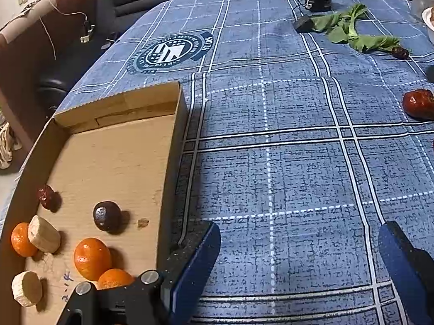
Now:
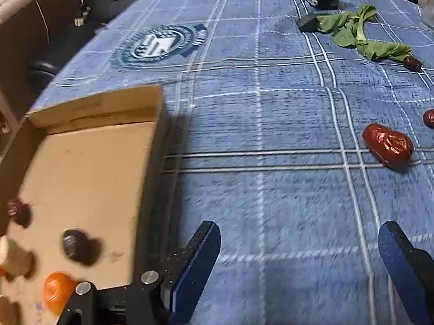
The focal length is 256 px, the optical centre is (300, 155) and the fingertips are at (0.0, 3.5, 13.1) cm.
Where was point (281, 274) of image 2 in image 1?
[287, 227]
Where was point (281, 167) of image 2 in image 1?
[285, 142]
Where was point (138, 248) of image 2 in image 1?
[163, 215]
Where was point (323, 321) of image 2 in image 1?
[326, 266]
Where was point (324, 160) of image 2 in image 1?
[322, 135]
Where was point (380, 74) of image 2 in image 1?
[369, 63]
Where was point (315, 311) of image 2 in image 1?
[319, 258]
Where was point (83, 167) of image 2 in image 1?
[110, 156]
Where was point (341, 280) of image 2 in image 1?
[340, 230]
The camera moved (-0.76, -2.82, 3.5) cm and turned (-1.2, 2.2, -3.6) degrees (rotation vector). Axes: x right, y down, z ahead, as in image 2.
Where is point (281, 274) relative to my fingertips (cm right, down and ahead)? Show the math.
Same point in image 1: (287, 227)
Lens distortion: too large to triangulate
Depth ≈ 15.3 cm
Right of the camera ≈ -1.2 cm
Down from the camera ≈ 7.7 cm
From the fingertips = (right, down, depth) - fingertips = (-1.2, 7.7, 15.3) - (0.0, 3.5, 13.1) = (-1.2, 4.2, 2.2) cm
Would closing now pinch that exact spot? no
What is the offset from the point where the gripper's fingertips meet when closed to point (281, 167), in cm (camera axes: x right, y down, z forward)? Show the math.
Same point in image 1: (285, 142)
Lens distortion: small
With the camera's turn undone = (285, 142) rotated by (1.2, -2.2, 3.6) degrees = (276, 135)
Parallax in y = 135 - 167 = -32 px
Pixels from centre = 135 - 155 = -20 px
Depth = (focal length × move down - pixels from centre × move ahead) / parallax = (256 × (-2.82) - (-20) × 3.5) / (-32) = (-721.92 - (-70)) / (-32) = -651.92 / (-32) = 20.4 cm
Right of the camera = (x - centre x) × depth / focal length = (281 - 300) × 20.4 / 256 = -1.5 cm
Down from the camera = (y - centre y) × depth / focal length = (167 - 155) × 20.4 / 256 = 1.0 cm
From the fingertips = (right, down, depth) - fingertips = (-1.5, 1.0, 20.4) - (0.0, 3.5, 13.1) = (-1.5, -2.5, 7.3) cm
Would closing now pinch that exact spot? no
